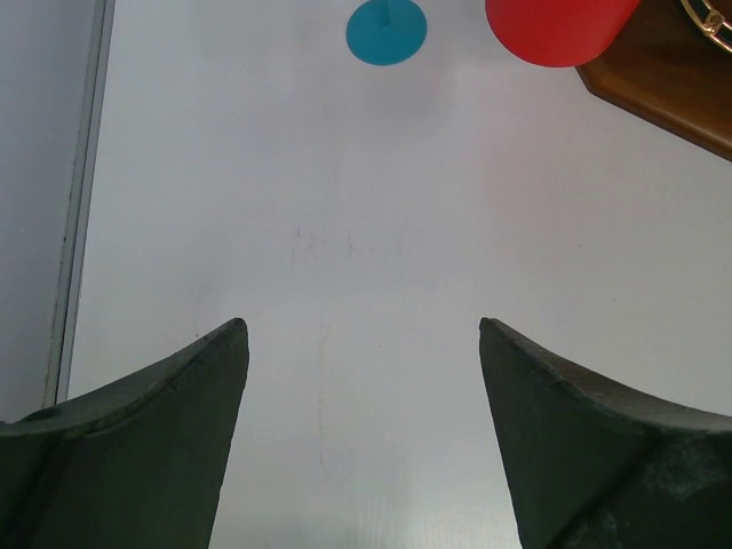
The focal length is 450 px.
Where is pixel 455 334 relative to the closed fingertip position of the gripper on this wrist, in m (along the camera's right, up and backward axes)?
(0.069, -0.027, -0.196)

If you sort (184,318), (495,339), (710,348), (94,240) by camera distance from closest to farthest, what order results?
(495,339), (710,348), (184,318), (94,240)

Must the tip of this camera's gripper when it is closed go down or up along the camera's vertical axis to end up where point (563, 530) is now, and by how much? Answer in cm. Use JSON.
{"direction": "down", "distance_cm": 3.2}

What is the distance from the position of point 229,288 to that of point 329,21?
0.27 m

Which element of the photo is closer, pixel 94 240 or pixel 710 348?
pixel 710 348

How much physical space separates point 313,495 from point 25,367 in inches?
11.40

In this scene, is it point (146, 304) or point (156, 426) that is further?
point (146, 304)

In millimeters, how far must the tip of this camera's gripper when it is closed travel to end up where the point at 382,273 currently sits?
215

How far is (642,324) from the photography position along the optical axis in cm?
32.7

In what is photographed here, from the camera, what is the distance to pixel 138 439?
78mm

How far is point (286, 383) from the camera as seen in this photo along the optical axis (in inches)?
13.98

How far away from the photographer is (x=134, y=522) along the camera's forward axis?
0.253 ft

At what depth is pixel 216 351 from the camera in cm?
11.8

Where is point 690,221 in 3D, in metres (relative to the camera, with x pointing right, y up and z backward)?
(0.247, 0.042, -0.338)

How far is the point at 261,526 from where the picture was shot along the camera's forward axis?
335mm

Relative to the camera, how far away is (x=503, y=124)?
14.82 inches

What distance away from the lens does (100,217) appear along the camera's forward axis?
0.41 meters

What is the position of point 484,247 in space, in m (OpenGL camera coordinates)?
(0.092, 0.022, -0.356)

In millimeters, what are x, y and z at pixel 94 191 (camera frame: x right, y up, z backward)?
(-262, 80, -420)

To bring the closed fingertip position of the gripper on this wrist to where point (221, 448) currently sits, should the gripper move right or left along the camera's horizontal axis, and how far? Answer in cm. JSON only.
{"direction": "left", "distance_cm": 3.8}

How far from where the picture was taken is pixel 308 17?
0.43 m

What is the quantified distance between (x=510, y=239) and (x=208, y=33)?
357mm

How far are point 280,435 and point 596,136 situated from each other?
1.150ft

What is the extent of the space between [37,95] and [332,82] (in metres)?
0.29

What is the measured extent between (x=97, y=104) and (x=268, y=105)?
0.603 feet

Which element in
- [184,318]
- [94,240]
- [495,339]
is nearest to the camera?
[495,339]

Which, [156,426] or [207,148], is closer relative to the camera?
[156,426]
